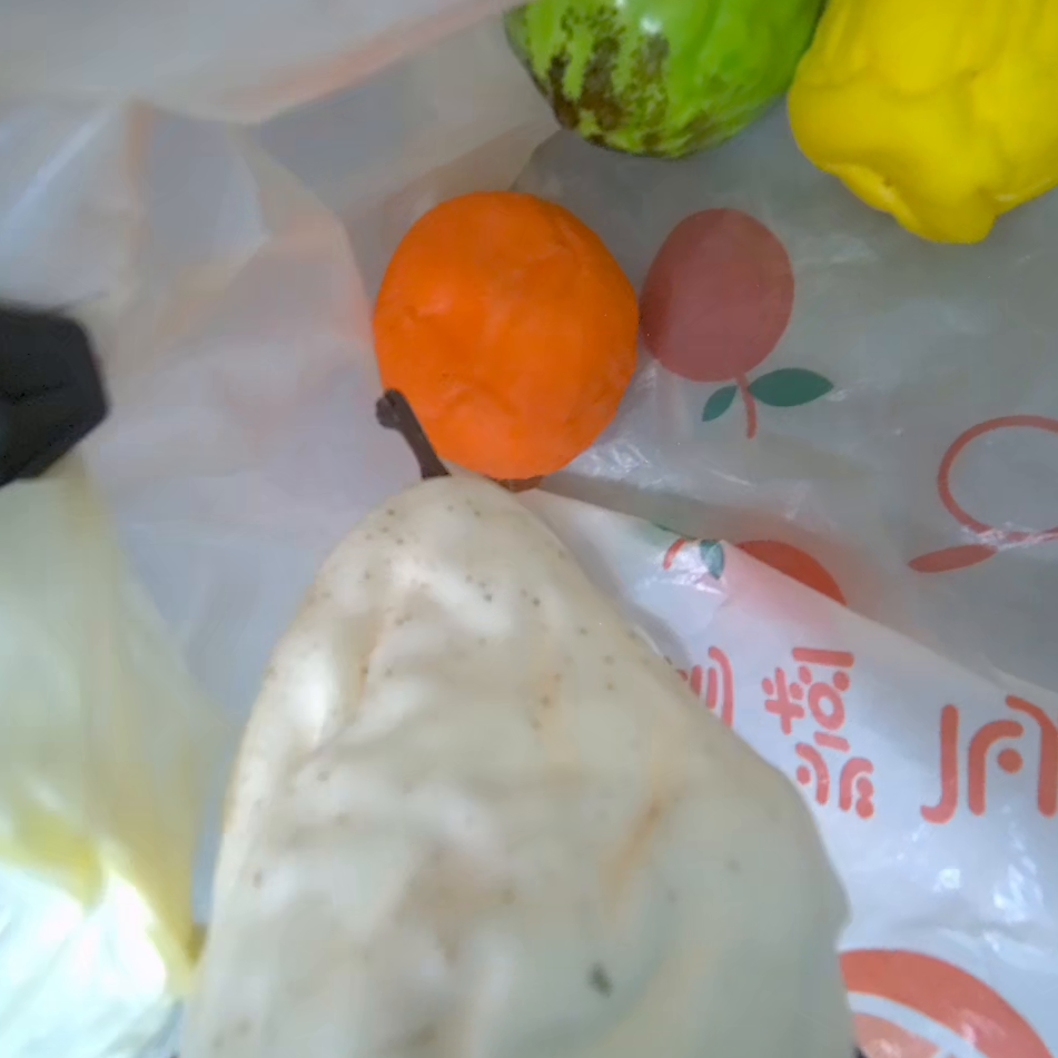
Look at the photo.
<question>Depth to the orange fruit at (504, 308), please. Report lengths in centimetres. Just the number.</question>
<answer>19</answer>
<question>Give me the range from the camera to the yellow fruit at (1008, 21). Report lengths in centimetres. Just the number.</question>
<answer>13</answer>
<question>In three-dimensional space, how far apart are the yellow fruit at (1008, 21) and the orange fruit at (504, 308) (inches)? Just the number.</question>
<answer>4</answer>
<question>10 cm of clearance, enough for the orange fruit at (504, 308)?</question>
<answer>yes</answer>
